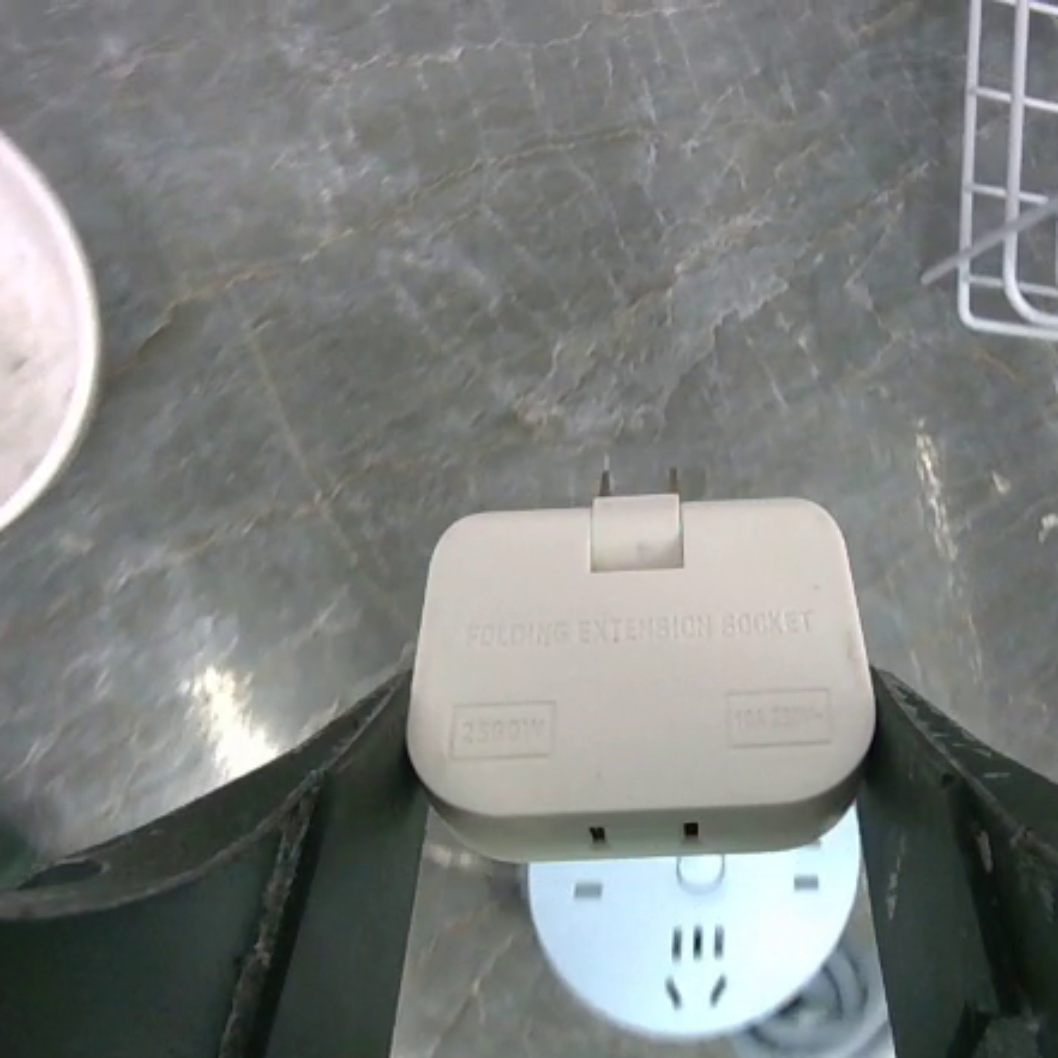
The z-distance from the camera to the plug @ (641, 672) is 5 inches.
